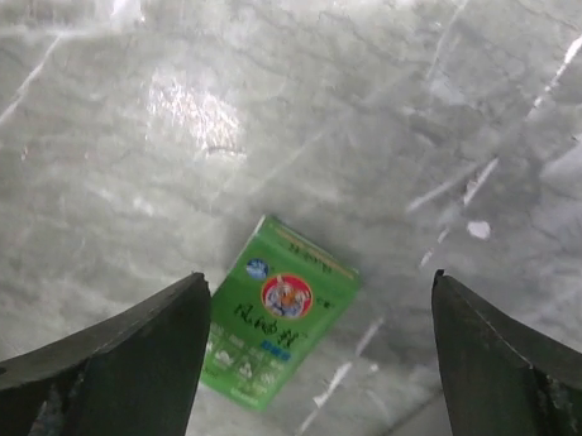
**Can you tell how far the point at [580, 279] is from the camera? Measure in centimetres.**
14.9 centimetres.

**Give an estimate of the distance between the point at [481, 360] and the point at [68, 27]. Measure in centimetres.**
13.9 centimetres.

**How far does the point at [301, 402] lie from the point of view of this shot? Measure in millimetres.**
181 millimetres.

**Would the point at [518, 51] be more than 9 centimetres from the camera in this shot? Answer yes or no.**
Yes.

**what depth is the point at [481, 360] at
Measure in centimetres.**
9.5 centimetres.

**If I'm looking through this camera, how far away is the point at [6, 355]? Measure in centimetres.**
19.4 centimetres.

